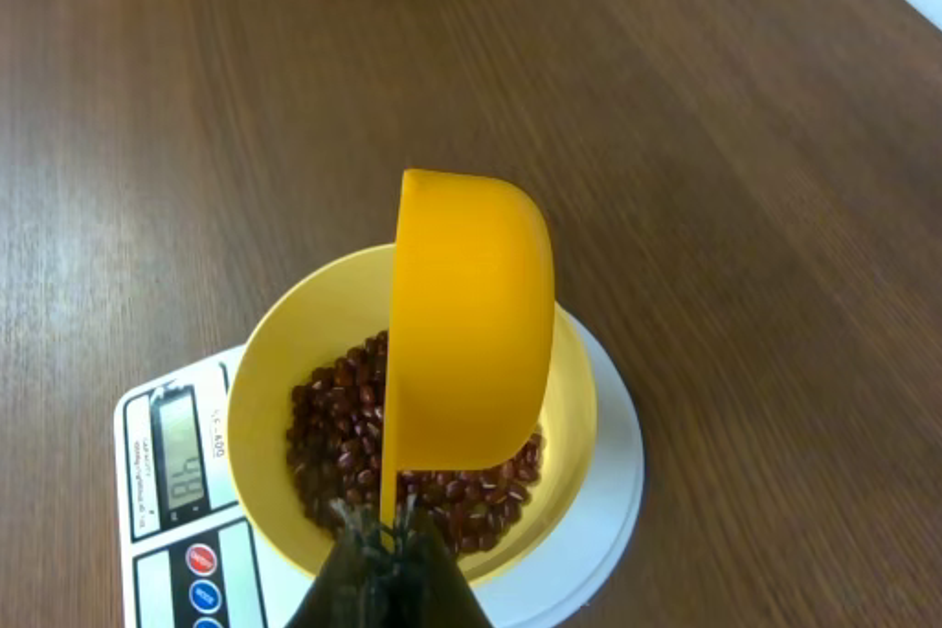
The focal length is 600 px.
Lateral shift needed to align the end effector with the white digital scale @ (213, 592) in m?
About 0.074 m to the left.
What's the left-right, up-down, front-back correction to get the jaws on the scoop @ (471, 325) in m?
0.012 m to the right, 0.028 m up and 0.020 m forward, gripper frame.
Please find the distance between the small pale yellow bowl @ (327, 313) and the gripper's fingertips. Use m.
Looks like 0.139 m.
how much further forward from fingertips to the white digital scale @ (213, 592)
Use m.
0.096 m more.
gripper cam: up or down to line up with the white digital scale @ (213, 592)?
I'd say down.
